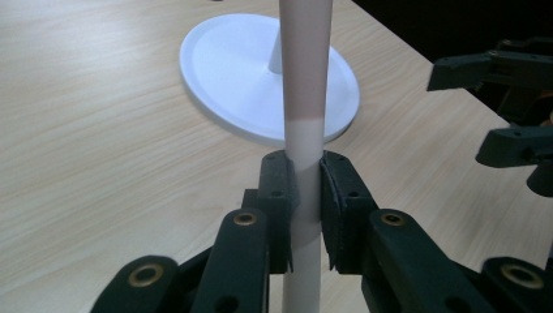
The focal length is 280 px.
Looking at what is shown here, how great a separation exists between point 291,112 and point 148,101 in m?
0.220

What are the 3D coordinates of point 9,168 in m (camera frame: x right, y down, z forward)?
(-0.188, 0.009, 0.198)

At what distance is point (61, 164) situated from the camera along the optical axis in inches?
8.23

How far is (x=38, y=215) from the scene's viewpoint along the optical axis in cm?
18.6

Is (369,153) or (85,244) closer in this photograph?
(85,244)

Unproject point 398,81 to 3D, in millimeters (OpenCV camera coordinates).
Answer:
(172, -107, 399)

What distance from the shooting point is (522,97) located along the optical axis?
205mm

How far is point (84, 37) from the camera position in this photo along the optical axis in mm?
286

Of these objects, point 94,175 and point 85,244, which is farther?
point 94,175

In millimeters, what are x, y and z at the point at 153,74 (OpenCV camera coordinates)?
(-124, -82, 282)

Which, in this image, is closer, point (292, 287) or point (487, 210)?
point (292, 287)

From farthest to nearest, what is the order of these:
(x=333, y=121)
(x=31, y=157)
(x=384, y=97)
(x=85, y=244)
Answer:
(x=384, y=97)
(x=333, y=121)
(x=31, y=157)
(x=85, y=244)

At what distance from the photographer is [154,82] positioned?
0.909 ft

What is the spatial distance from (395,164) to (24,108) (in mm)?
344

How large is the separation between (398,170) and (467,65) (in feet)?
0.421

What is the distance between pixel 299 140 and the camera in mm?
86

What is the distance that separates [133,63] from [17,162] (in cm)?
13.5

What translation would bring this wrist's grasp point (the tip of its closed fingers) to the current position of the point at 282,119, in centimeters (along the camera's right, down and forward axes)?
(-0.4, -4.5, 16.8)

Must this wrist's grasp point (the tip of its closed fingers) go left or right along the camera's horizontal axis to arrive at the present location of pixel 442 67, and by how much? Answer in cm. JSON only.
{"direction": "right", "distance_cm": 11.1}

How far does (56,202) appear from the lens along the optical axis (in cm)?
19.4

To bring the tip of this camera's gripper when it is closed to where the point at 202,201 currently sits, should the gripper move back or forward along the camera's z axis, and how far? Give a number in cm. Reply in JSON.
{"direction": "forward", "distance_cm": 10.9}

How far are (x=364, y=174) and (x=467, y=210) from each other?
120 mm

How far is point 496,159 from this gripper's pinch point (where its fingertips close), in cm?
11.7

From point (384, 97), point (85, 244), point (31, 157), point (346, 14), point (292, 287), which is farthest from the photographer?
point (346, 14)

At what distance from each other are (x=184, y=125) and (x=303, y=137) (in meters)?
0.198

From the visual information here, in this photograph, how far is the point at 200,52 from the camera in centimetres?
30.4

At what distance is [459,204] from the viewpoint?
0.298 m
